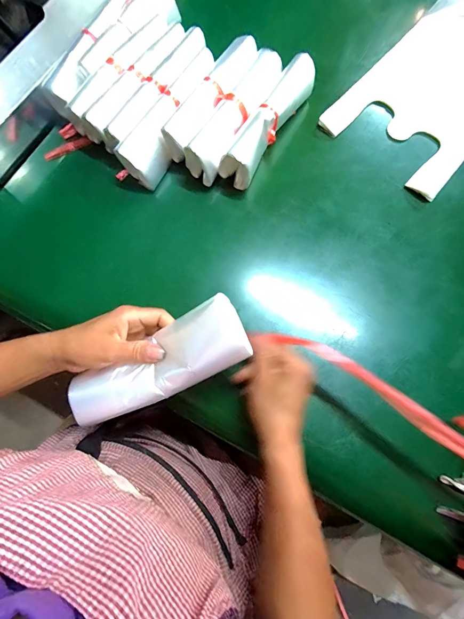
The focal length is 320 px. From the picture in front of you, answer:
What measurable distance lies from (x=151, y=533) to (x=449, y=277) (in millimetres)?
443

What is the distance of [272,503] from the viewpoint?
11.92 inches

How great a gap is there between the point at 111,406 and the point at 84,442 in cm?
9.9

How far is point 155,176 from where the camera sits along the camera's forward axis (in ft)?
1.495

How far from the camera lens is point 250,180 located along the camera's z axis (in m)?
0.455

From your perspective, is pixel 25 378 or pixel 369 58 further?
pixel 369 58

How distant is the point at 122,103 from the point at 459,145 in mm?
482

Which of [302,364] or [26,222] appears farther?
[26,222]

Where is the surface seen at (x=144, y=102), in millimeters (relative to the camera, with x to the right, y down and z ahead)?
(-119, -280, 426)

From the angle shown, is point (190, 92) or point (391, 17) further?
point (391, 17)

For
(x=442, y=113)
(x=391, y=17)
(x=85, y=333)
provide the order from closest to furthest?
1. (x=85, y=333)
2. (x=442, y=113)
3. (x=391, y=17)

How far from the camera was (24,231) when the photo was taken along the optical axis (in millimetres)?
499

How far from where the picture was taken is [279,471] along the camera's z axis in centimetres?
29.6

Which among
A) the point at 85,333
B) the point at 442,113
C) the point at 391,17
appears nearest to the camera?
the point at 85,333

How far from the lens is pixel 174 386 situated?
0.311 m

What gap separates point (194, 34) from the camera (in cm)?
44.8

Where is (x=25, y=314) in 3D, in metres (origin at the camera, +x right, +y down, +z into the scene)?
(-0.331, 0.007, 0.505)

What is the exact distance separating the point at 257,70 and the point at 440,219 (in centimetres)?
33.1

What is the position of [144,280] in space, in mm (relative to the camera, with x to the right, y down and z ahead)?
(-137, -46, 495)

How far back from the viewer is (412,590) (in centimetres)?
52.7

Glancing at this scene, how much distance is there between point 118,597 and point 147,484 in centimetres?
17.1

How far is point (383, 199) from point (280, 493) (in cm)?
40.2

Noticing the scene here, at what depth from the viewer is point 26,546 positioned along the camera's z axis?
0.671ft
